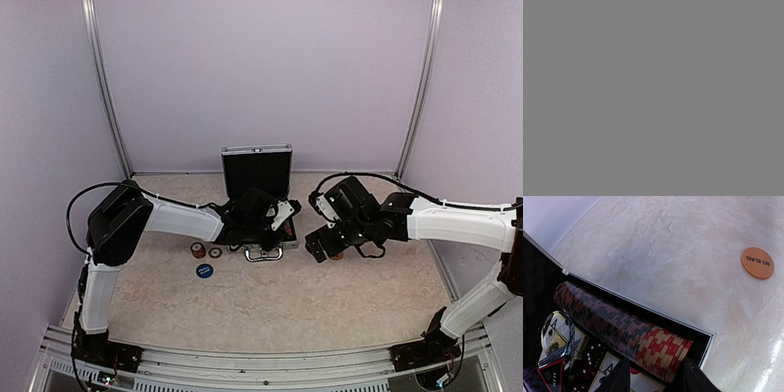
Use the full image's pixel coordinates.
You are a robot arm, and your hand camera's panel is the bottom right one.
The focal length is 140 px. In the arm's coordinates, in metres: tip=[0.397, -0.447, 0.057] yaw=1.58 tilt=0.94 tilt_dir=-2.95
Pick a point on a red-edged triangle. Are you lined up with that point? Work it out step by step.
Red-edged triangle: pixel (551, 375)
Where the gripper would land if lowered vertically: (656, 365)
Gap right in the image ≈ -0.129 m
Gap up in the image ≈ -0.027 m
Image right, in the arm's axes = (cos(yaw), sin(yaw)) = (cos(1.58), sin(1.58)) = (-0.009, 1.000)
Image up, in the arm's axes = (-sin(yaw), cos(yaw)) = (-1.000, -0.009)
Move = gap right × image right + gap up × image up = -0.129 × (-0.009, 1.000) + (-0.027) × (-1.000, -0.009) = (0.028, -0.129) m
Target = tip + move = (0.397, -0.447) + (0.028, -0.129) = (0.425, -0.576) m
Distance to move = √(0.028² + (-0.129)²) = 0.132 m
Lined up (within 0.02 m)? 0.132 ≥ 0.02, so no
